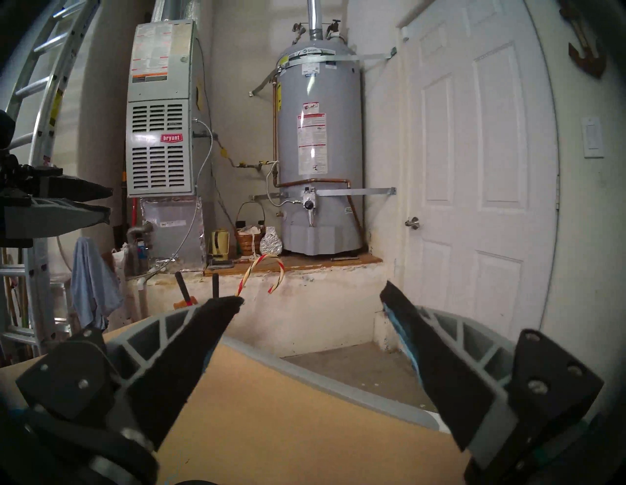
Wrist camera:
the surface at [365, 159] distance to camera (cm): 174.5
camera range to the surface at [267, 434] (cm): 21.9
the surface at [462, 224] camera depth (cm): 100.3
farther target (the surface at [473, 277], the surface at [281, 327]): surface at [281, 327]
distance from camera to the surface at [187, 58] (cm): 113.5
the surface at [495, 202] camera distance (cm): 83.4
